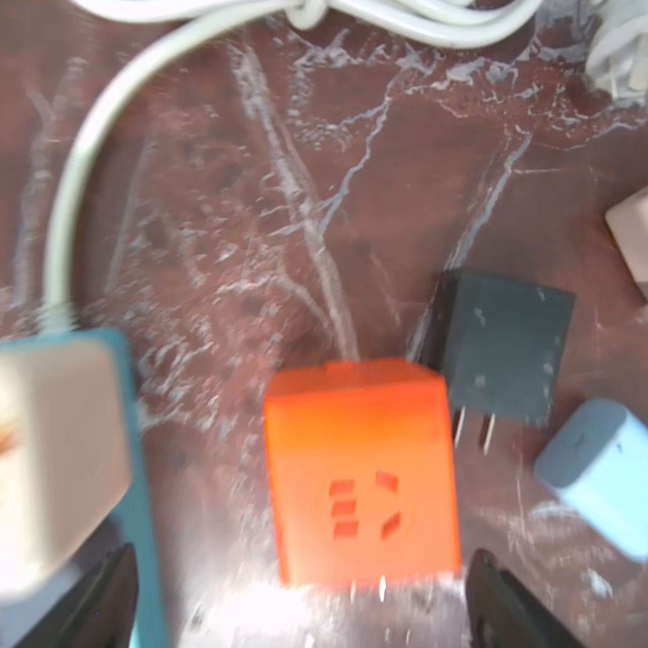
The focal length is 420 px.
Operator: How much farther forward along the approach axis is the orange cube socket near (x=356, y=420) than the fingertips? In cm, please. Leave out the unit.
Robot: 4.4
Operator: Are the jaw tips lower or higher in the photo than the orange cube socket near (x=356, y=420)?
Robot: lower
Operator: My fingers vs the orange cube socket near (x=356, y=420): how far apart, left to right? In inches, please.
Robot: right 0.7
